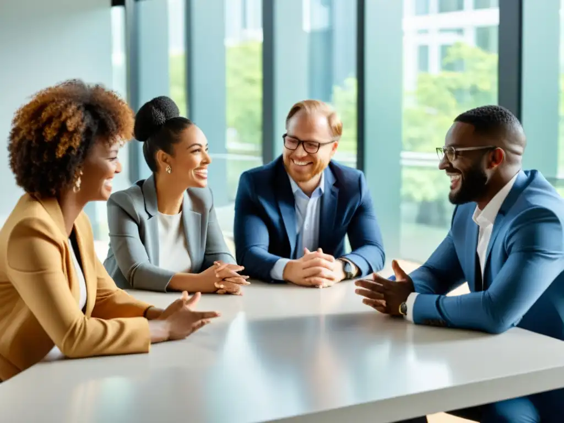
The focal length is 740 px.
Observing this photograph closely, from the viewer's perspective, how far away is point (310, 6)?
6461mm

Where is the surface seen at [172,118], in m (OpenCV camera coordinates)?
(-0.39, -0.34, 2.68)

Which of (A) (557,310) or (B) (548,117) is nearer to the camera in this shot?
(A) (557,310)

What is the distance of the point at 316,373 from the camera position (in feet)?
4.92

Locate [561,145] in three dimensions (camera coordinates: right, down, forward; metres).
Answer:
(1.60, -0.38, 4.25)

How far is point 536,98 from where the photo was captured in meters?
3.61

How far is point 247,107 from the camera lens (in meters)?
7.72

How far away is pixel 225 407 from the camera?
1322mm

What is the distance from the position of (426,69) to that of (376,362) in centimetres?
458

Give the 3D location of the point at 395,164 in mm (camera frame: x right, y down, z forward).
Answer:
(809, -332, 5305)

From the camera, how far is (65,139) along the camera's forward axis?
168cm

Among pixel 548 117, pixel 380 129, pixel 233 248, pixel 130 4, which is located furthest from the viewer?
pixel 130 4

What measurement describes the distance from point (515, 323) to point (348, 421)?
30.0 inches

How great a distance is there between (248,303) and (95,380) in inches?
29.9

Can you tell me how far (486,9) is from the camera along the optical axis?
17.9 feet

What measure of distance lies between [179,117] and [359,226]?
30.9 inches

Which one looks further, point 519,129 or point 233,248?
point 233,248

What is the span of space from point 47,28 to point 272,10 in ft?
10.9

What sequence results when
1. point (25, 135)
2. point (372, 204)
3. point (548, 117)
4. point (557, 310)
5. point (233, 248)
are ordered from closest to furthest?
point (25, 135)
point (557, 310)
point (372, 204)
point (548, 117)
point (233, 248)

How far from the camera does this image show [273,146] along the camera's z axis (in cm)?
585

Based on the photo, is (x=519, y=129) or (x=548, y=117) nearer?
(x=519, y=129)

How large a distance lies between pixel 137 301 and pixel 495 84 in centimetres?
421

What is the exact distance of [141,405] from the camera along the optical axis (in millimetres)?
1327
